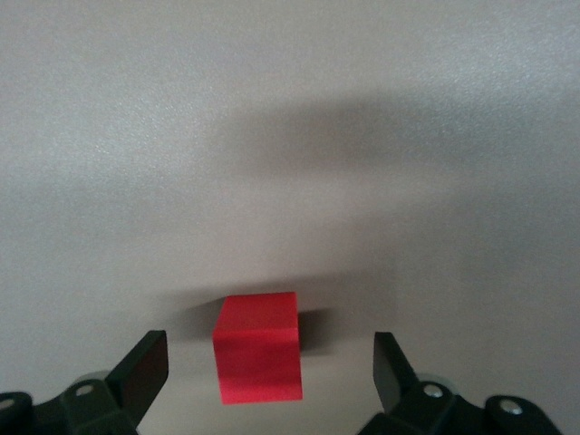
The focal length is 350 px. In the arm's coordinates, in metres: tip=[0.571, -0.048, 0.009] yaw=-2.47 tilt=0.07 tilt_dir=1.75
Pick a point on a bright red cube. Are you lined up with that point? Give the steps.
Bright red cube: at (258, 348)
Going straight down, the gripper lands at: (270, 354)
Error right in the picture: about -0.001 m
Error up in the picture: about 0.018 m
Picture right, in the arm's axes = (cos(yaw), sin(yaw)) = (cos(-2.47), sin(-2.47)) = (-0.783, -0.622)
Picture up, in the arm's axes = (-sin(yaw), cos(yaw)) = (0.622, -0.783)
Move = error right * picture right + error up * picture up = -0.001 * (-0.783, -0.622) + 0.018 * (0.622, -0.783) = (0.012, -0.013) m
New position = tip + move = (0.571, -0.048) + (0.012, -0.013) = (0.583, -0.061) m
Length of the move = sqrt(0.012^2 + (-0.013)^2) = 0.018 m
Lined up (within 0.02 m)? 0.018 < 0.02, so yes
